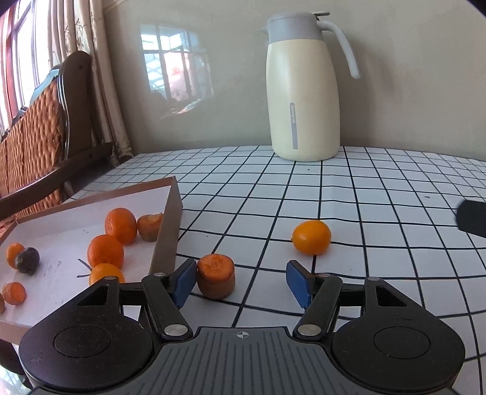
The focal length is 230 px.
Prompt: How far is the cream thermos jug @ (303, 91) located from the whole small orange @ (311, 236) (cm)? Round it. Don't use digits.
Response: Twenty-six centimetres

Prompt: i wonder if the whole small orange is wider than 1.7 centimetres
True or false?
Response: True

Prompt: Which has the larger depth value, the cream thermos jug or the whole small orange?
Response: The cream thermos jug

